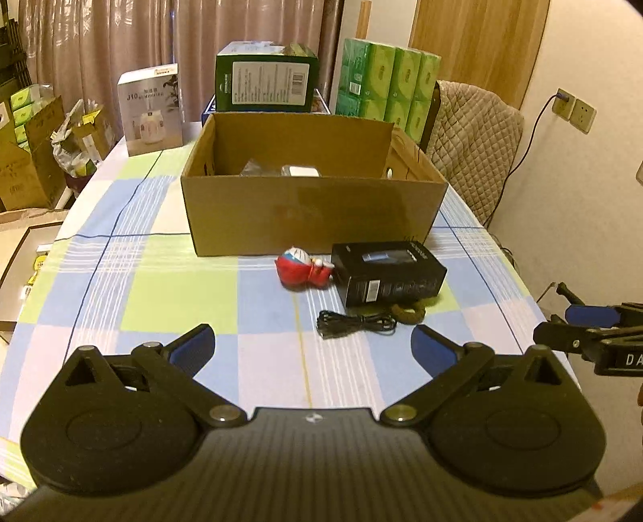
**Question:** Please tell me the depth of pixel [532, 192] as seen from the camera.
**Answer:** 0.821 m from the camera.

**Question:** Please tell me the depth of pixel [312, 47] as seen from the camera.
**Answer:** 1.234 m from the camera.

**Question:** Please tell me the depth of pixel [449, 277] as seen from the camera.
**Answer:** 0.416 m from the camera.

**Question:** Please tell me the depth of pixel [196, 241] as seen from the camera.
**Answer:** 0.371 m from the camera.

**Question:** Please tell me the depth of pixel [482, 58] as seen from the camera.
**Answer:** 0.665 m from the camera.

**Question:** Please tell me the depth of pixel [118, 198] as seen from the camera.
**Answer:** 0.459 m from the camera.

